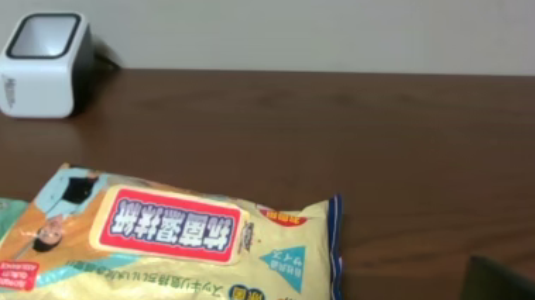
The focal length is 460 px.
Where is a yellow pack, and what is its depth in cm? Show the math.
Position in the image: (127, 248)
Edge pixels: (26, 212), (339, 292)
Apparent span = √((339 − 26)² + (292 − 212)²) = 323 px
Physical span ≈ 19.8 cm
Depth = focal length × physical span / apparent span = 460 × 19.8 / 323 = 28.2 cm
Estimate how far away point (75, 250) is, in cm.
27.2
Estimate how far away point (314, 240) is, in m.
0.272
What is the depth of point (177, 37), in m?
0.584
